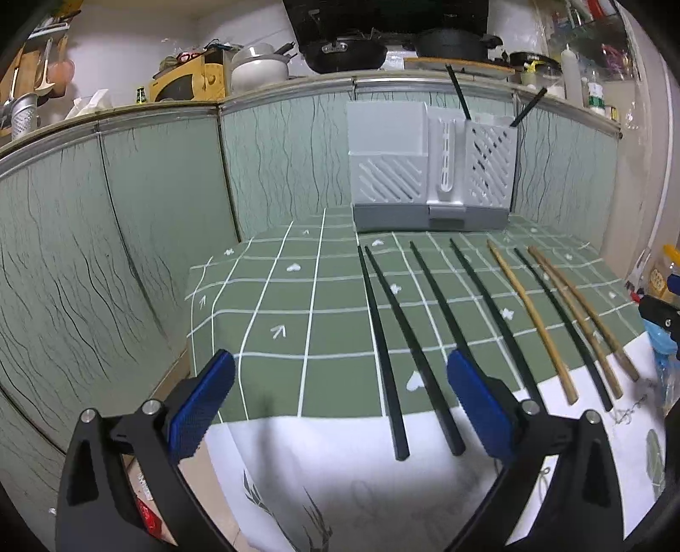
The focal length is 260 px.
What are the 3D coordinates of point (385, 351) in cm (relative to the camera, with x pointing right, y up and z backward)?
(3.2, -4.9, -17.7)

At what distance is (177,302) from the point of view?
2.086 feet

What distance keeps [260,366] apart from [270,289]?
0.096 m

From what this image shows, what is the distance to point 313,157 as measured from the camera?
69.8cm

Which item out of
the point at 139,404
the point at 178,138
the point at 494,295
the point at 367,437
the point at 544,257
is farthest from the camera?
the point at 178,138

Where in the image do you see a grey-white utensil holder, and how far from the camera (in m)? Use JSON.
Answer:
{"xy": [429, 170], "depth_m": 0.309}

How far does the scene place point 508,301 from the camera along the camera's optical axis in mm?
207

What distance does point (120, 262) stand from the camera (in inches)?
17.27

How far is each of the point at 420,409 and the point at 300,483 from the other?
0.265ft

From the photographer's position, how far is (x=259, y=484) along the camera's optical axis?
11.2 cm

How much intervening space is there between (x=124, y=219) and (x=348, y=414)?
618 millimetres

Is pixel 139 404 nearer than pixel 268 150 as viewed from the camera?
Yes

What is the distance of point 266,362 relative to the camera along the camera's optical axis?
172 millimetres

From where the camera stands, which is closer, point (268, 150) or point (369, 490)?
point (369, 490)

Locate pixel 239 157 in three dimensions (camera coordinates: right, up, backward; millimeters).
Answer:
(-324, 403, -740)

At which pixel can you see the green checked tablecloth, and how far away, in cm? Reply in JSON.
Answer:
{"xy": [276, 306], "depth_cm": 22.7}

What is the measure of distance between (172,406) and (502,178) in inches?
16.13

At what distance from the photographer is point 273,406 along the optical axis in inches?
5.62

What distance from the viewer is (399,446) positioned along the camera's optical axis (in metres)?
0.117
